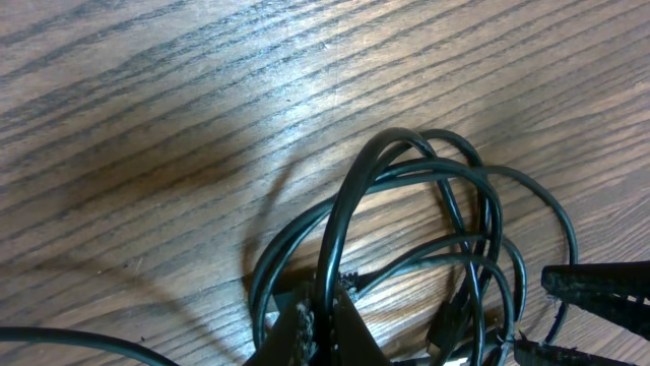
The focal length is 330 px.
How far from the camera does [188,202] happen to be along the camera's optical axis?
126 millimetres

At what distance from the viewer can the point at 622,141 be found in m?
0.196

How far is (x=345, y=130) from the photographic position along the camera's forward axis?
141 mm

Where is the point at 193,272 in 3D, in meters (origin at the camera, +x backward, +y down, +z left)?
(-0.131, 0.036, 0.053)

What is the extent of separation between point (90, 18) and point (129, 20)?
1.1cm

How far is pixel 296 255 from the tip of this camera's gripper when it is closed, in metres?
0.050

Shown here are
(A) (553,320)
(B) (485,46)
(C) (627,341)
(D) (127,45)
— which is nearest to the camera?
(D) (127,45)

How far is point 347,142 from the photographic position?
5.59 inches

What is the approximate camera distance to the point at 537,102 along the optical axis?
0.171 metres

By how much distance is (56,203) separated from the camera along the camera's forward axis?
11.3cm

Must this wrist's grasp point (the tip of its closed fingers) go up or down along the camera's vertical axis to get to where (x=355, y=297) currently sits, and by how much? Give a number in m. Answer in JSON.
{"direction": "down", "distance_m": 0.019}

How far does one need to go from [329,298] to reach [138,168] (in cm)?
8.5

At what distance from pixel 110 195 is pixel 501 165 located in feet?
0.580

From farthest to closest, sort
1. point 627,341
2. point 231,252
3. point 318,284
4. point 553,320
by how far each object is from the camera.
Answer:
point 627,341, point 553,320, point 231,252, point 318,284

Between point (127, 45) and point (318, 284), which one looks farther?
point (127, 45)

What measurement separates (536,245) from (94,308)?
21.9 cm

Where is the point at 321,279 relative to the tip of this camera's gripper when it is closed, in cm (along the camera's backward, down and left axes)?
(1.1, -0.9, 0.0)

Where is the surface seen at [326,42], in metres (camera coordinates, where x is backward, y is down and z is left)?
(-0.132, -0.056, 0.000)

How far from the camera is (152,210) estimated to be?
0.123 metres

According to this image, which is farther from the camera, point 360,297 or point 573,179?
point 573,179

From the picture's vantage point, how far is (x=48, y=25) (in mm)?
104

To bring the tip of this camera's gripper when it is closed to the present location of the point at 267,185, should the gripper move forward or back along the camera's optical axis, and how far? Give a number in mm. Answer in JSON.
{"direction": "forward", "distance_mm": 39}

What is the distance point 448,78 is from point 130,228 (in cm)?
14.7

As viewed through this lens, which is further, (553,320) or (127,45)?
(553,320)

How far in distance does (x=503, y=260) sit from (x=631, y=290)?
59 mm

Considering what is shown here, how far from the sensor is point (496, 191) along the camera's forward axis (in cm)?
17.2

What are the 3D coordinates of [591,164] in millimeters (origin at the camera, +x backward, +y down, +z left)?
(-191, -11, -155)
